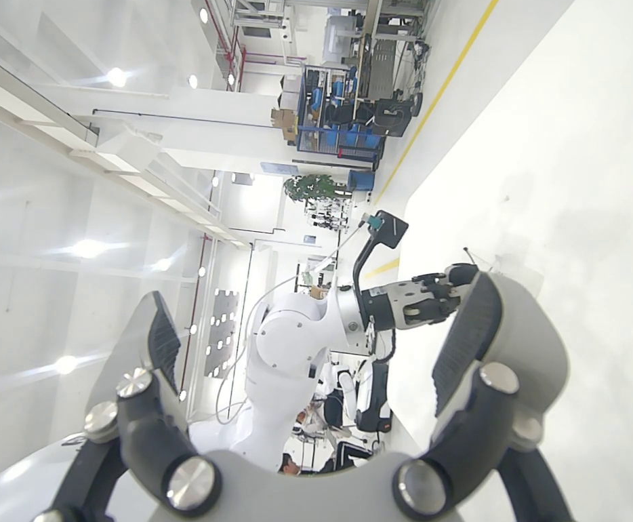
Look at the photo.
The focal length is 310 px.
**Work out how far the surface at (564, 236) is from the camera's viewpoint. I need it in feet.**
1.0ft

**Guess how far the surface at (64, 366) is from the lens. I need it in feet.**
13.7ft

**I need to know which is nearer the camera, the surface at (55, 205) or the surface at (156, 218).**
the surface at (55, 205)

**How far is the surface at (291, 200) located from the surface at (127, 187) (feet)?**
9.9ft

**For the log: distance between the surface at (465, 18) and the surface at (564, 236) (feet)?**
10.1ft

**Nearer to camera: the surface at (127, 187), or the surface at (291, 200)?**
the surface at (127, 187)

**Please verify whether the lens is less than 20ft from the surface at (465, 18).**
yes

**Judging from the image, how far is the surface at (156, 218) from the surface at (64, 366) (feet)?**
8.8ft

